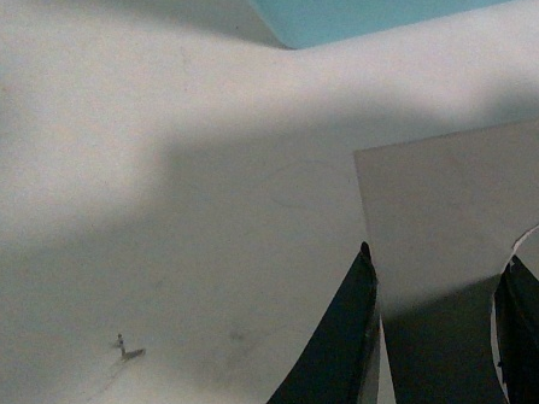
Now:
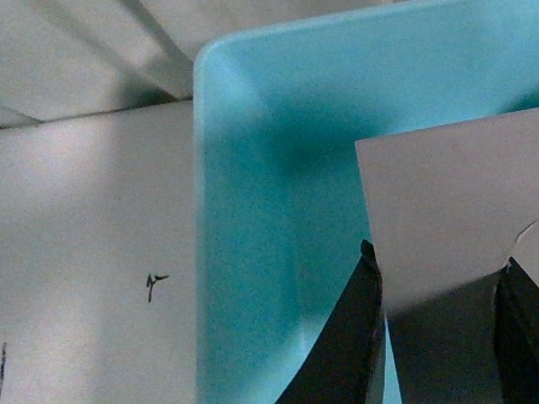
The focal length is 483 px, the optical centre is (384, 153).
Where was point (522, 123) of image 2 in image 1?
moved
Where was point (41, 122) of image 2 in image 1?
out of view
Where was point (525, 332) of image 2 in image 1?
on the gripper
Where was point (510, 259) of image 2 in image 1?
on the gripper
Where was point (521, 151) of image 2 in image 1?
moved
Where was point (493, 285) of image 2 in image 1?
on the gripper
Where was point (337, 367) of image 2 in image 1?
on the gripper
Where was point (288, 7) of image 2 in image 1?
out of view
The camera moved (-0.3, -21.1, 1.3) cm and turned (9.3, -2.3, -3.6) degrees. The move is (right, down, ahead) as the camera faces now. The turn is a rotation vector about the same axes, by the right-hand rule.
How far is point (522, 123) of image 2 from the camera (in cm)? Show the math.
Same point in image 1: it moved, so can't triangulate
Estimated depth ~ 9.4 cm
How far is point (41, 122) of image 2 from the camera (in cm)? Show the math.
Same point in image 1: out of view, so can't triangulate
Estimated depth ~ 30.6 cm
